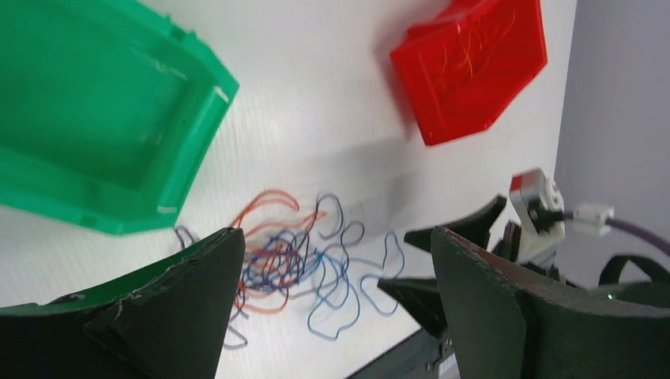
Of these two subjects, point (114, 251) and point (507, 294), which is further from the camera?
point (114, 251)

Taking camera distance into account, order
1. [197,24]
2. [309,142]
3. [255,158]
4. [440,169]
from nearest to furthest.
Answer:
[197,24] < [255,158] < [309,142] < [440,169]

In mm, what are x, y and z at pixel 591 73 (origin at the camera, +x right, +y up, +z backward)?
(447, 214, -602)

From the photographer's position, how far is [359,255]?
0.418m

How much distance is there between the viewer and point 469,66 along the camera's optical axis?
0.422 metres

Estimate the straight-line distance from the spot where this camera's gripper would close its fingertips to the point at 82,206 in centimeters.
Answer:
13.9

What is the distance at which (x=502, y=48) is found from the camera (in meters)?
0.411

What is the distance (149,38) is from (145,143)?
82 mm

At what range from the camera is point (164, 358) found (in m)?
0.084

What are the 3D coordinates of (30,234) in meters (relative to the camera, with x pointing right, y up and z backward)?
(-0.209, -0.028, -0.228)

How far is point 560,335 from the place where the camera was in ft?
0.203

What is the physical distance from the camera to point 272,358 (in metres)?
0.375

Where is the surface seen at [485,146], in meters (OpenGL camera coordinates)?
(0.222, 0.071, -0.522)

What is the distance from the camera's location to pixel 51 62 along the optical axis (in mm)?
214

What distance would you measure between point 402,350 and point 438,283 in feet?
1.412

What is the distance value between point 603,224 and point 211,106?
0.938 feet

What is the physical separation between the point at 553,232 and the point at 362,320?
26.4 cm

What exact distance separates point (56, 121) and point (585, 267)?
90.5 cm

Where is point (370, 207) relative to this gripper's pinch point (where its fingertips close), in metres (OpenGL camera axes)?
(0.039, 0.002, -0.261)

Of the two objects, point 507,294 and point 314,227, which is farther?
point 314,227

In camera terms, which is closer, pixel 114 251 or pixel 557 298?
pixel 557 298

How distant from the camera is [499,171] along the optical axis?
56.0 cm

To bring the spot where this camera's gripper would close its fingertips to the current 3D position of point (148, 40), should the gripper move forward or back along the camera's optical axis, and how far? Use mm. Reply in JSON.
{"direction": "forward", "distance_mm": 60}

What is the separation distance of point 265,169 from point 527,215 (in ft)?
0.748

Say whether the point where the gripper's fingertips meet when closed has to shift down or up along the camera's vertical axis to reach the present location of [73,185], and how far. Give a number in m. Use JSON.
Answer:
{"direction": "up", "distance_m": 0.023}

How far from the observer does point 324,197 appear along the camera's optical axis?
0.366 m

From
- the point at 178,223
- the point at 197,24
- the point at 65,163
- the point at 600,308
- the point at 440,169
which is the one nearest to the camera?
the point at 600,308
